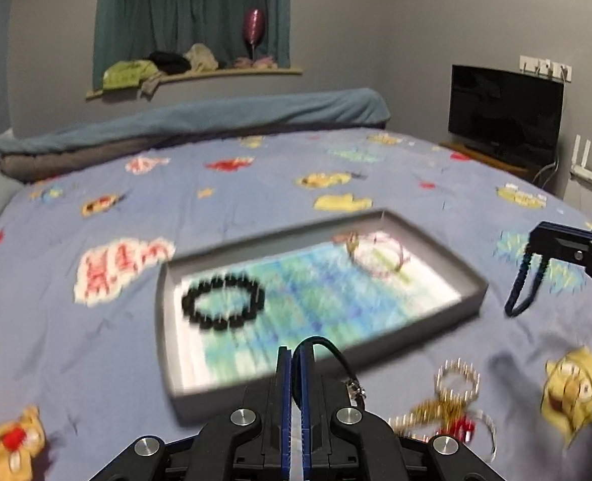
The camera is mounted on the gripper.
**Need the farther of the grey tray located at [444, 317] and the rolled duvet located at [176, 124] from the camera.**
the rolled duvet

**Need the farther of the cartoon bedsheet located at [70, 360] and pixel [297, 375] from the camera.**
the cartoon bedsheet located at [70, 360]

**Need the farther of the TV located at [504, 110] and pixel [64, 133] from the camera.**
the TV located at [504, 110]

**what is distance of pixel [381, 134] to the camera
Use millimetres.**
~1150 mm

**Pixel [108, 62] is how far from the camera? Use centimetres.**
~170.8 cm

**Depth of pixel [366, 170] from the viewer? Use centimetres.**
~71.2 cm

